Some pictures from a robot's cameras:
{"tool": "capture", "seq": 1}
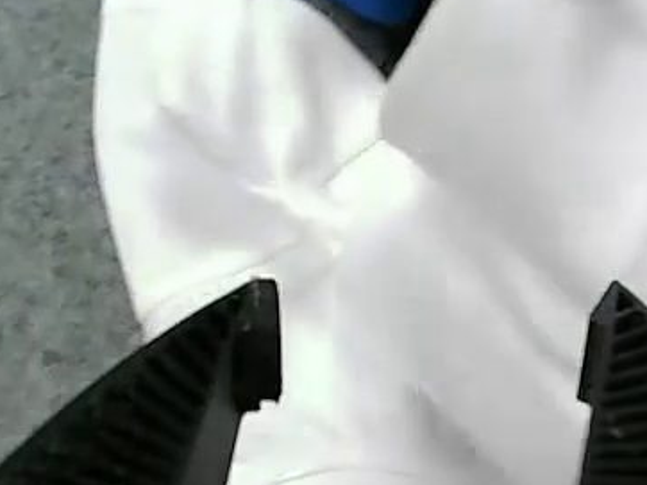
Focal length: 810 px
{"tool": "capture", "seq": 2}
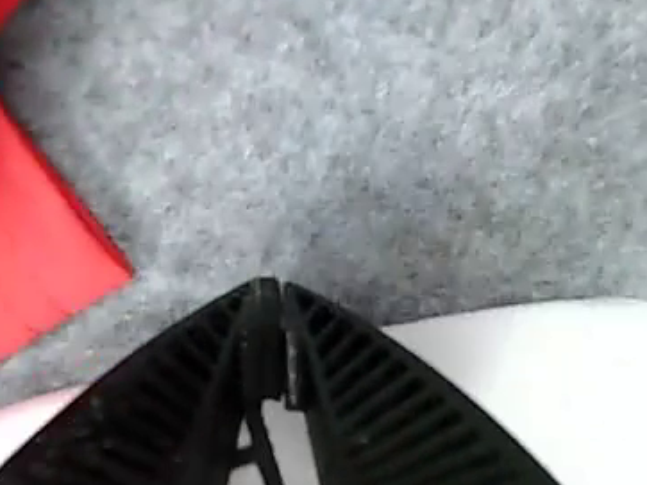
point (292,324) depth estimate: 12 cm
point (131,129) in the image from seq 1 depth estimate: 17 cm
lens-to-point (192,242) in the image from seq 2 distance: 15 cm
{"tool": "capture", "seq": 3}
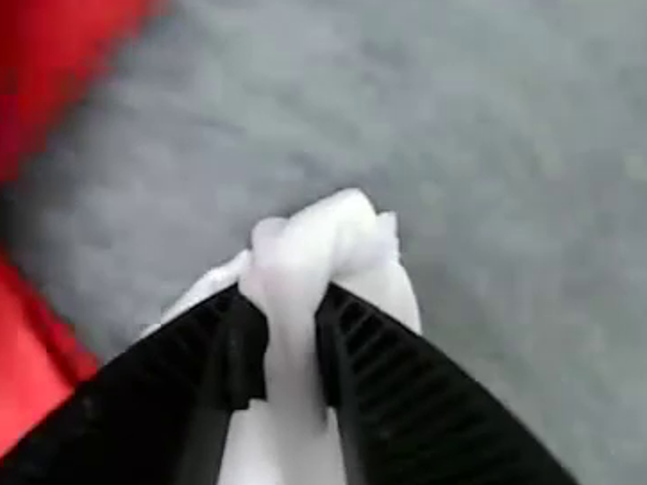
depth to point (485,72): 13 cm
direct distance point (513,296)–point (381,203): 3 cm
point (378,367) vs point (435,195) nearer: point (378,367)
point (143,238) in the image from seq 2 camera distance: 14 cm
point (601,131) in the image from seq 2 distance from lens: 14 cm
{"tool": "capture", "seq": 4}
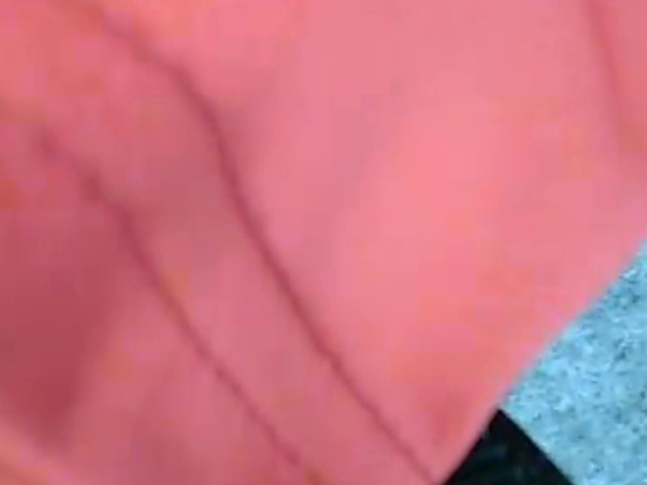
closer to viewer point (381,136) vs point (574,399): point (381,136)
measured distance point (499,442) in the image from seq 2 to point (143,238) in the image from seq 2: 8 cm
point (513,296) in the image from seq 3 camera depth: 14 cm
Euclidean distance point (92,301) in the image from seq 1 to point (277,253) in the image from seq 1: 4 cm
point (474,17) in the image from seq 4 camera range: 8 cm
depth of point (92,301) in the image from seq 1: 17 cm
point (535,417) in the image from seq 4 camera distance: 15 cm
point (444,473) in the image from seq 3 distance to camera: 9 cm
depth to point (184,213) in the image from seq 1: 17 cm
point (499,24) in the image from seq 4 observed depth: 8 cm
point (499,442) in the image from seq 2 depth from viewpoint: 10 cm
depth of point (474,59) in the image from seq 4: 8 cm
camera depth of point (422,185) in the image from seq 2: 14 cm
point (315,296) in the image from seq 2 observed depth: 13 cm
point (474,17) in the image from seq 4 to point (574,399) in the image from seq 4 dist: 9 cm
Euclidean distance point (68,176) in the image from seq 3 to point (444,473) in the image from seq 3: 7 cm
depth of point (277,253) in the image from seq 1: 17 cm
